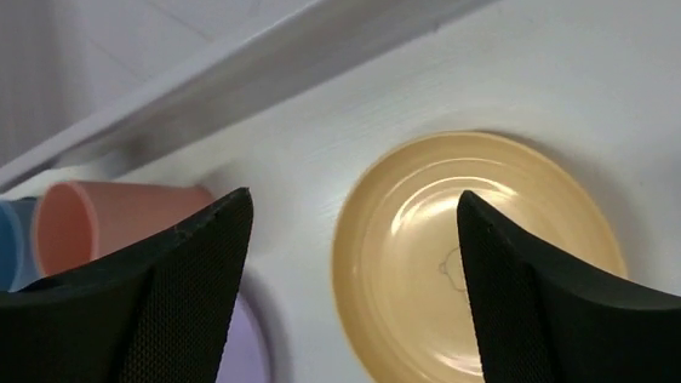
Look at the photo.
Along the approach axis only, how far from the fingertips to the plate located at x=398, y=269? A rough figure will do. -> Close to 7 centimetres.
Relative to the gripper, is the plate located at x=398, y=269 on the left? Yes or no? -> no
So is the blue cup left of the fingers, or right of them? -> That's left.
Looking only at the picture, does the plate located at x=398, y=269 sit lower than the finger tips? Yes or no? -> Yes.
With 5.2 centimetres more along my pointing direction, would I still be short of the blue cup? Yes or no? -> yes
